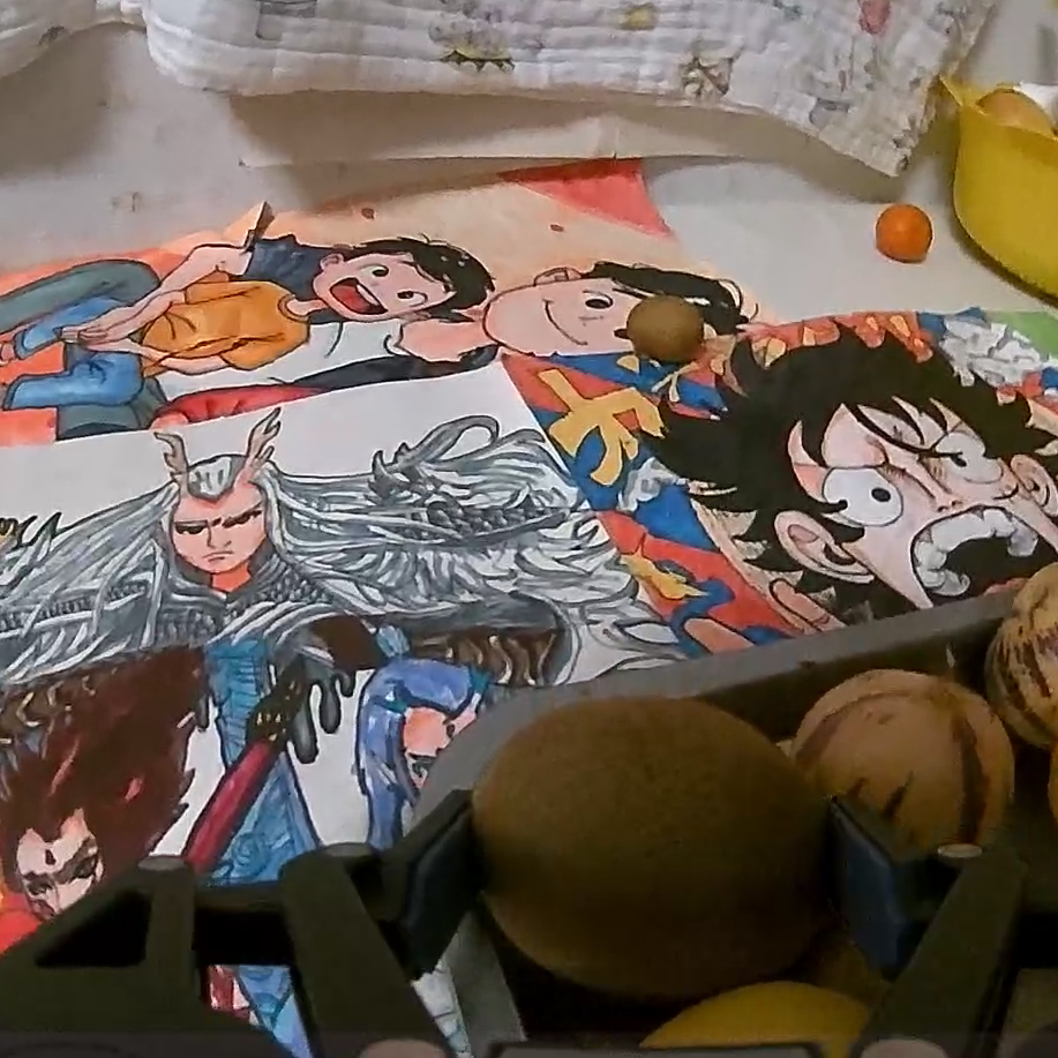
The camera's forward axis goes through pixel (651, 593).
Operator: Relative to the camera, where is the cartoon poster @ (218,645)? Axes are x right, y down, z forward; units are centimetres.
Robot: (-11.1, 1.1, 19.8)
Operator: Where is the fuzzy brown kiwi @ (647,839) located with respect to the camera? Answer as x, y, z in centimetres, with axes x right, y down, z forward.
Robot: (-0.1, 3.7, 13.3)
